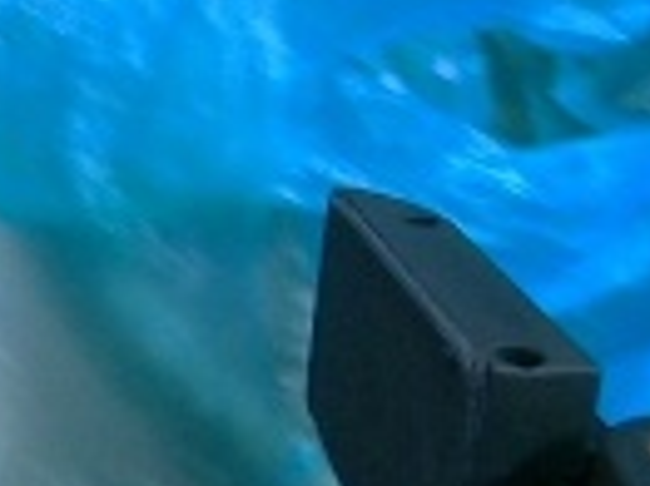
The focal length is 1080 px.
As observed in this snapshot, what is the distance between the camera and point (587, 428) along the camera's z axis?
3.15 inches

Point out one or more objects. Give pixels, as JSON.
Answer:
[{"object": "blue bag", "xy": [493, 71]}]

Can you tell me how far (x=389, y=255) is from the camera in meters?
0.09

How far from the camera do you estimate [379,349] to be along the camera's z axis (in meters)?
0.09

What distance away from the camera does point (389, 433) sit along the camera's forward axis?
91 millimetres

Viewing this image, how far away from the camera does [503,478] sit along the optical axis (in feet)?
0.26

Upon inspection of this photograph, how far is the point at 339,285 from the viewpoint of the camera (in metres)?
0.10
